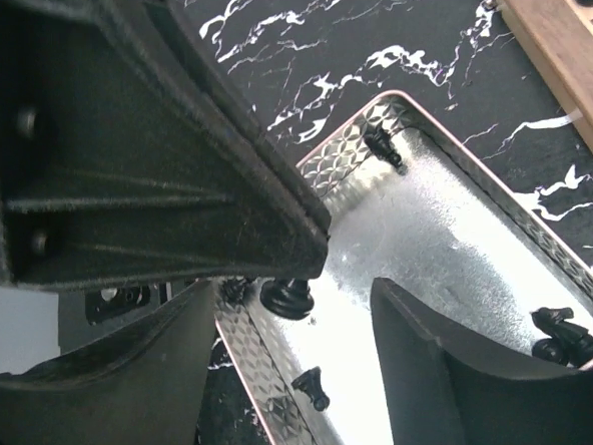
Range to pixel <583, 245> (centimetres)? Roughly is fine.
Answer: 22 centimetres
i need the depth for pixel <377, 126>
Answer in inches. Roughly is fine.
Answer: 11 inches
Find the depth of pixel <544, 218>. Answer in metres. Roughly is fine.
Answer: 0.24 metres
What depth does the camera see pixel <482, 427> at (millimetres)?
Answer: 61 millimetres
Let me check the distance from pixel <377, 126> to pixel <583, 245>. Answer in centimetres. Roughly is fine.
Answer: 13 centimetres
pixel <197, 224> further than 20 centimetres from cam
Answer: no
